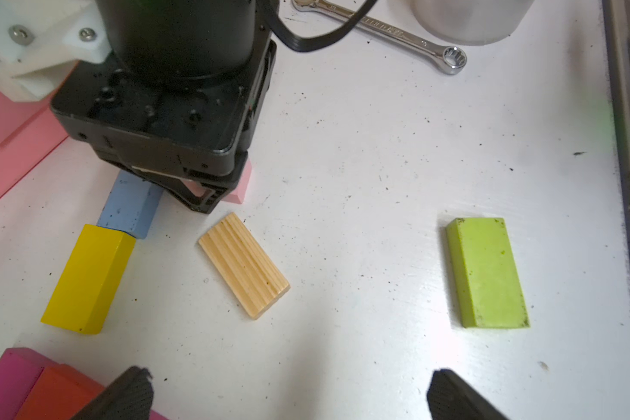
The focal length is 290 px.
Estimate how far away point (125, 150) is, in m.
0.110
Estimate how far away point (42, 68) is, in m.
0.109
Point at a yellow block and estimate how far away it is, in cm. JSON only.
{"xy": [93, 272], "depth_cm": 18.0}
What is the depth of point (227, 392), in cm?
16.5
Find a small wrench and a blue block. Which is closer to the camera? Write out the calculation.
Small wrench: at (449, 57), depth ≈ 23.5 cm
Blue block: at (133, 199), depth ≈ 19.6 cm
Comparison: 19.6 < 23.5
Closer: blue block
